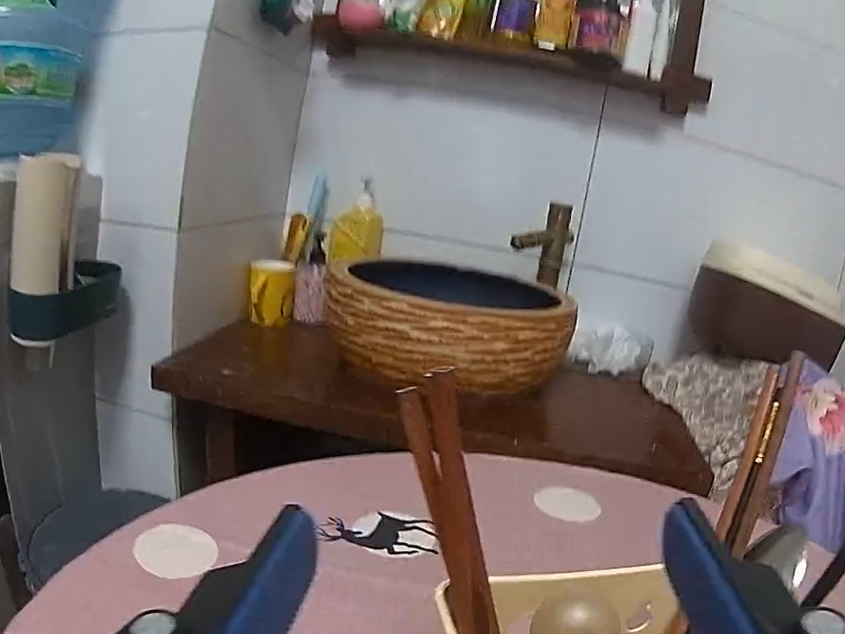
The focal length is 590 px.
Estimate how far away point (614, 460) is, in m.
0.721
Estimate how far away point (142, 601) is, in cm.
33.4
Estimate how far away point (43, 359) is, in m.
0.607
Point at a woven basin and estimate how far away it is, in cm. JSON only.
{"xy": [405, 321], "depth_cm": 73.0}
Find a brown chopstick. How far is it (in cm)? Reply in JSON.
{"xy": [432, 432], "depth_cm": 20.7}
